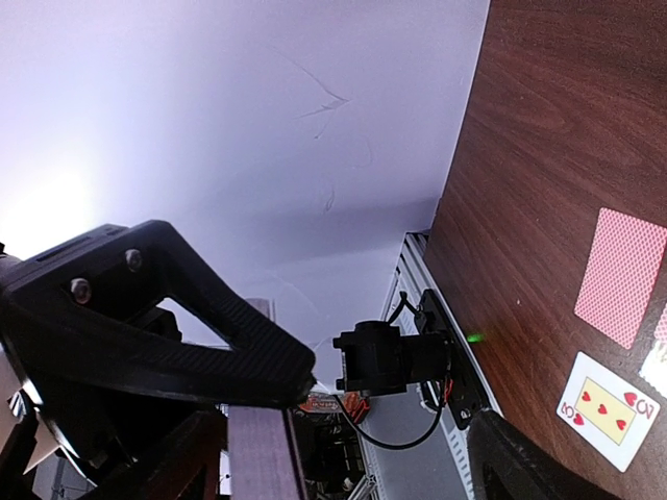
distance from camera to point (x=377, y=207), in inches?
22
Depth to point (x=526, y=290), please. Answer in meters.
0.30
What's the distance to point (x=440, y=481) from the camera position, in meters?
0.42
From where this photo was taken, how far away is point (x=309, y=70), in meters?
0.41
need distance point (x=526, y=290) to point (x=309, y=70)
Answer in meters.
0.36
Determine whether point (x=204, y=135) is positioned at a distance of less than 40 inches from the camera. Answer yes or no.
Yes.
